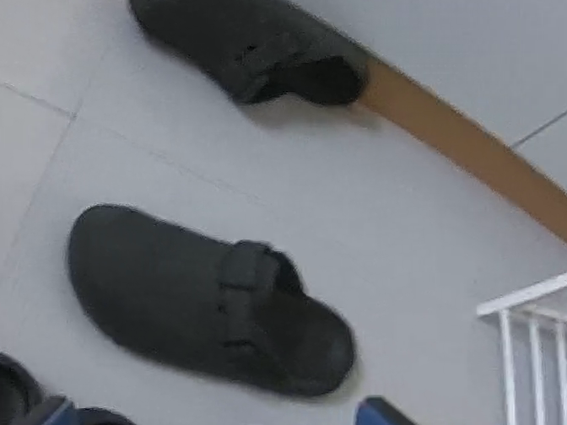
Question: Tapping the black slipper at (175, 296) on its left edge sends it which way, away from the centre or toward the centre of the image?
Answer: Toward the centre.

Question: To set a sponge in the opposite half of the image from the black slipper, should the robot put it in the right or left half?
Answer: Right.

